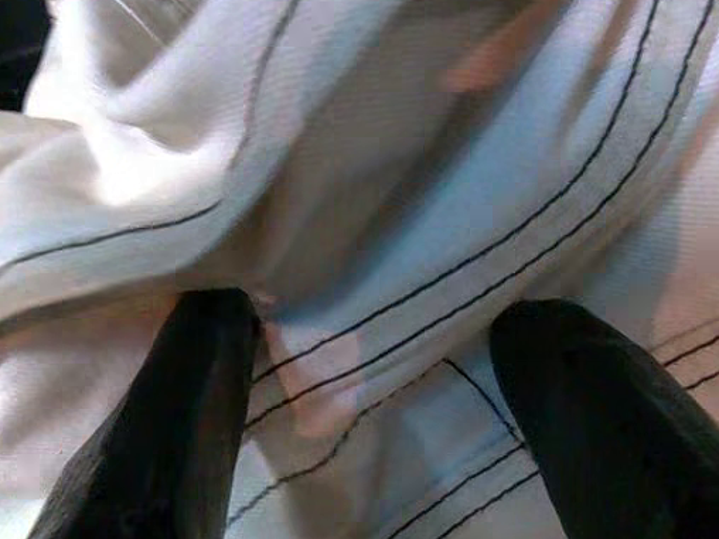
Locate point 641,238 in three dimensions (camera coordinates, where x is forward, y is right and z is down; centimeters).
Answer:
(9.5, 4.6, -0.5)

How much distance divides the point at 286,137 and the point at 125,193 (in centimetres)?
2.9

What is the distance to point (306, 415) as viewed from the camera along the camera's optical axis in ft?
0.318

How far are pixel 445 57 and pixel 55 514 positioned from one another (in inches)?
2.83

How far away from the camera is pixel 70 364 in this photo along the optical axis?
88 mm

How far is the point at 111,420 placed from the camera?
66 mm

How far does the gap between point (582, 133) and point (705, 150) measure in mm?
21

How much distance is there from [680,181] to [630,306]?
0.070 feet

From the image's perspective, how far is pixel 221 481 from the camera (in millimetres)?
76

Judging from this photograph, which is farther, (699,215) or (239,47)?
(699,215)

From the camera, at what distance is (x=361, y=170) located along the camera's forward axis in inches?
3.25

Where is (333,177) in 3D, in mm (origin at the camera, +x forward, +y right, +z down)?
(80, -4, -13)

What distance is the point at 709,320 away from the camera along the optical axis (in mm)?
102

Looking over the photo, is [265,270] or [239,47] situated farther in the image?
[265,270]

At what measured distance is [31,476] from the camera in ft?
0.296

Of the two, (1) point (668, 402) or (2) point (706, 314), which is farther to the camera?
(2) point (706, 314)

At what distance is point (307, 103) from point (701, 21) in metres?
0.057

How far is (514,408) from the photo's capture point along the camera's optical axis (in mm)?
95

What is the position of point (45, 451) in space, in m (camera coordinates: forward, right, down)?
(0.090, -0.051, 0.030)

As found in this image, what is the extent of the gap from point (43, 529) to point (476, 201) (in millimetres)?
70

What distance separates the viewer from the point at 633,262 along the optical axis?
97 mm
